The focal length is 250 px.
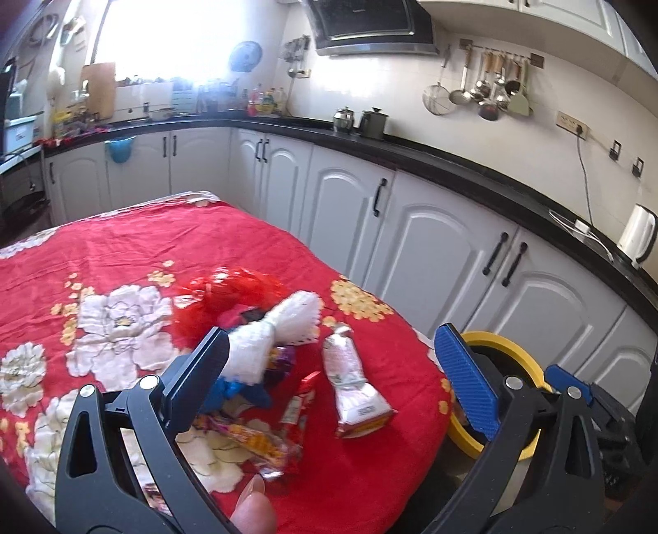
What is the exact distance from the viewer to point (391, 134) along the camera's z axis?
1.242 metres

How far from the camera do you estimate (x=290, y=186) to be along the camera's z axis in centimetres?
110.2

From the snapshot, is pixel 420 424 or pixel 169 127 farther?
pixel 169 127

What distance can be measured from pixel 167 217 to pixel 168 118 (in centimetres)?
149.7

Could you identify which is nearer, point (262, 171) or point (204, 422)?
point (204, 422)

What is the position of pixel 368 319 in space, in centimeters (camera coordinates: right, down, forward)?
(5.1, 7.4, 31.8)

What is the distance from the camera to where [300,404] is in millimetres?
194

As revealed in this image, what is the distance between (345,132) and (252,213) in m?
0.703

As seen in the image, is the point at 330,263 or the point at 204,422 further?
the point at 330,263

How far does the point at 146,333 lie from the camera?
0.224 metres

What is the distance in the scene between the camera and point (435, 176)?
1.992 feet

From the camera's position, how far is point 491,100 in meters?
0.785

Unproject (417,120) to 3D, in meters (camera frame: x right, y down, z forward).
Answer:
(0.460, -0.728, 1.108)

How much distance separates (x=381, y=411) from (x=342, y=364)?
64 millimetres

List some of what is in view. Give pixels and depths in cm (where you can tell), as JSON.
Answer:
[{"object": "red floral tablecloth", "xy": [123, 247], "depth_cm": 34.2}, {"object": "black counter", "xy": [452, 164]}, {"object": "red mesh net", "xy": [218, 292]}, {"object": "kettle", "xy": [638, 234]}, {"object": "blue wrapper", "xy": [230, 394], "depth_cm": 16.9}, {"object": "white foam net", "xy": [288, 321]}]

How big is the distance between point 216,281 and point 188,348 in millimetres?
81

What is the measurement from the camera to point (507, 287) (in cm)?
54.0

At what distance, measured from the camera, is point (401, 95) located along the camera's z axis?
1.110m
